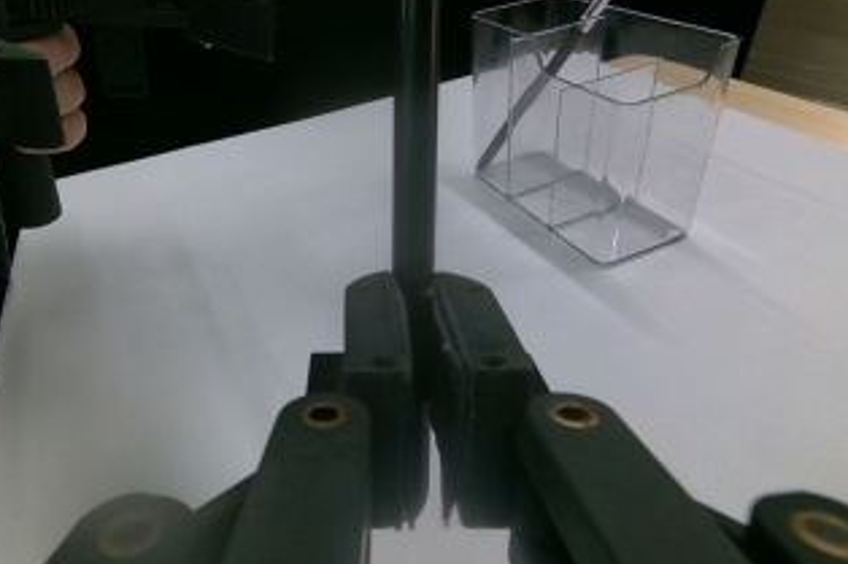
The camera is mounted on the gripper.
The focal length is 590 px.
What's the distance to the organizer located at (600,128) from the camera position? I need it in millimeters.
257 millimeters

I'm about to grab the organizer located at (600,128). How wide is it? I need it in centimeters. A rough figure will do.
13 centimeters

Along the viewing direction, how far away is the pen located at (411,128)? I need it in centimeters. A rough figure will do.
8 centimeters

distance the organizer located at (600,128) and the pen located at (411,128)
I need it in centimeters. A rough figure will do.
21 centimeters

